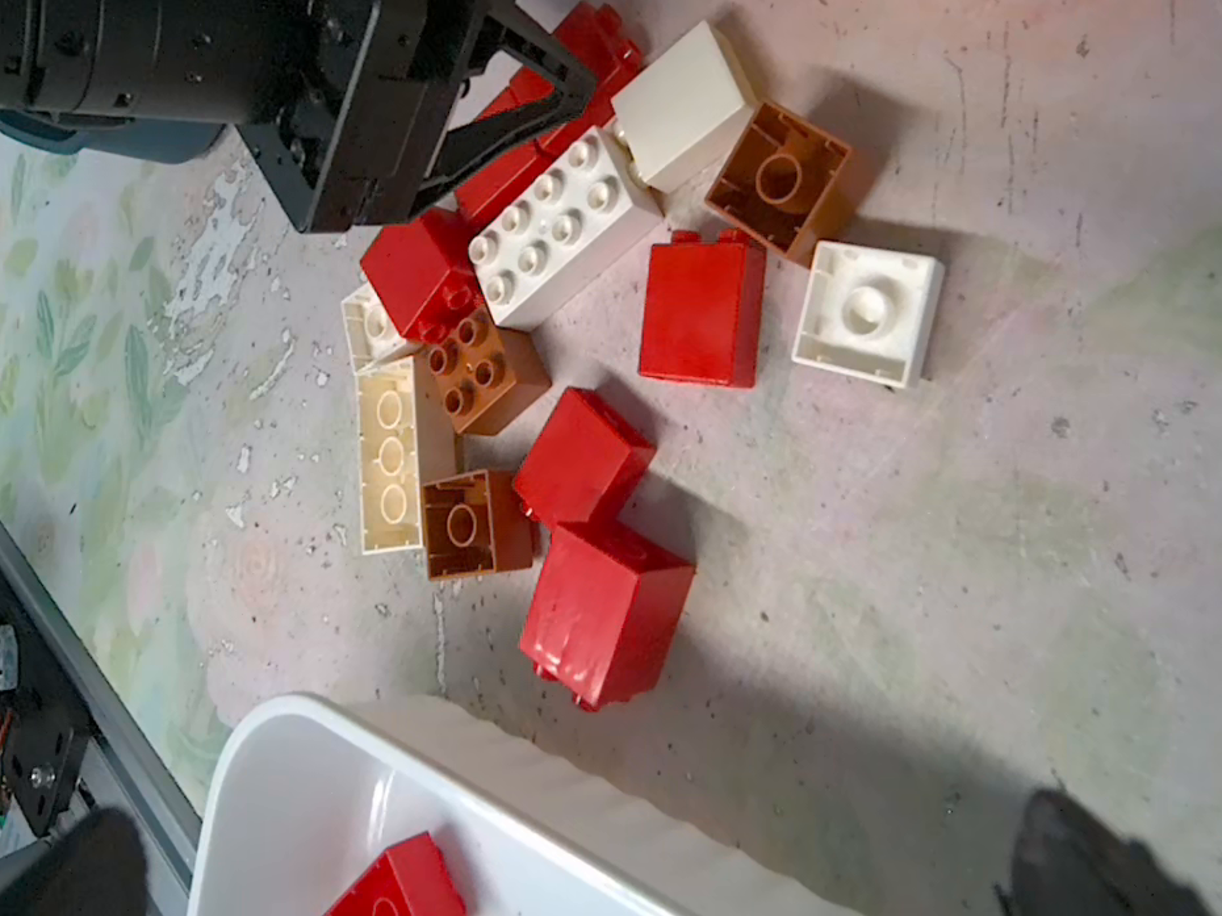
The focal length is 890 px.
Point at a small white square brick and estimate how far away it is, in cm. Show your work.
Position in the image: (870, 293)
Edges: (804, 299), (930, 327)
Apparent size = sqrt((930 - 804)**2 + (327 - 299)**2) = 129 px
Physical size ~ 3.3 cm
Distance = focal length * physical size / apparent size = 890 * 3.3 / 129 = 22.8 cm
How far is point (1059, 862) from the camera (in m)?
0.08
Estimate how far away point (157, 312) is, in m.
0.48
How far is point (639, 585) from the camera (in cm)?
24.6
